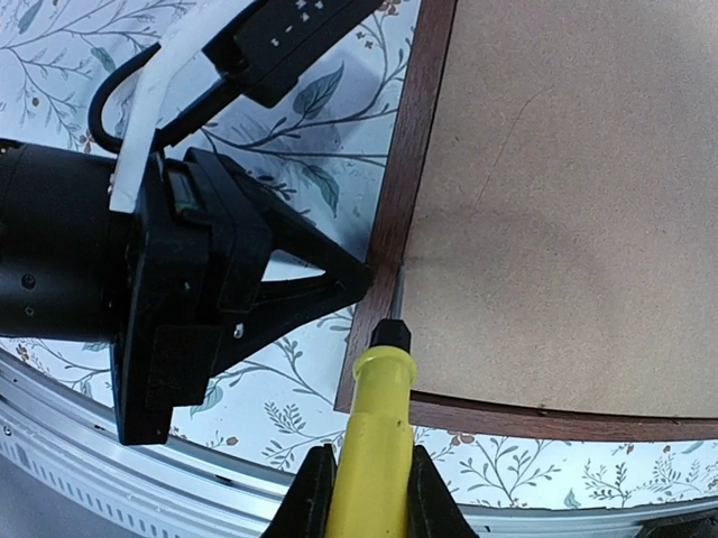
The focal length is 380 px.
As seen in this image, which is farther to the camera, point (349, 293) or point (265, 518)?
point (265, 518)

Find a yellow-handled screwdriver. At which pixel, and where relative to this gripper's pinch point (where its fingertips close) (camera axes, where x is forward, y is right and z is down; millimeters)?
[376,415], offset (-11, 2, -19)

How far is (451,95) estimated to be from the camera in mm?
155

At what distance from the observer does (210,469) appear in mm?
213

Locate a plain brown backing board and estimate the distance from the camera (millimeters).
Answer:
(561, 202), 163 millimeters

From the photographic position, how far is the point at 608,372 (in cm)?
18.0

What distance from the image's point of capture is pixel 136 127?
0.224ft

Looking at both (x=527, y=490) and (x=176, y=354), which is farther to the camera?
(x=527, y=490)

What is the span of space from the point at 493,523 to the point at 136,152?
28.9 cm

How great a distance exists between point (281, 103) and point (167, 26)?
3.28 inches

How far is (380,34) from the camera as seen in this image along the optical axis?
0.517ft

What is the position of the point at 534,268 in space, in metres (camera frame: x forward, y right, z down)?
(0.170, 0.083, 0.001)

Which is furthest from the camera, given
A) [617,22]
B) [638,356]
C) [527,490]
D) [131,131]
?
[527,490]

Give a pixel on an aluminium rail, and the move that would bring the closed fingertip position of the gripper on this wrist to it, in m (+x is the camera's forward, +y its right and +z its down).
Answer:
[135, 471], offset (0.125, -0.166, 0.097)

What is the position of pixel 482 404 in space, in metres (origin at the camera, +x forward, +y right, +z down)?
(0.185, 0.064, 0.072)

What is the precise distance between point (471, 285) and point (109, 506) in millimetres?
332

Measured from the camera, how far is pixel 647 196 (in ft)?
0.523

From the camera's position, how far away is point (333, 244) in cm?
13.8

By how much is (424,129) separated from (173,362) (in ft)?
0.430

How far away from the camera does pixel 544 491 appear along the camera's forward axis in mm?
209
